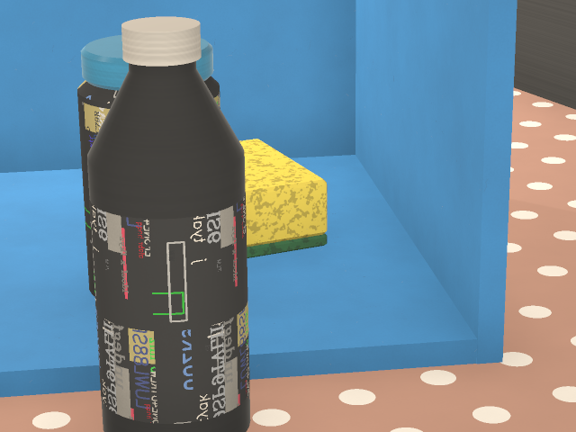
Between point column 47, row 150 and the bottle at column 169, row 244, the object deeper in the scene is point column 47, row 150.
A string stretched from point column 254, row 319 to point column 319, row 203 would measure 11 cm.
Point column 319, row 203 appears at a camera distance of 76 cm.
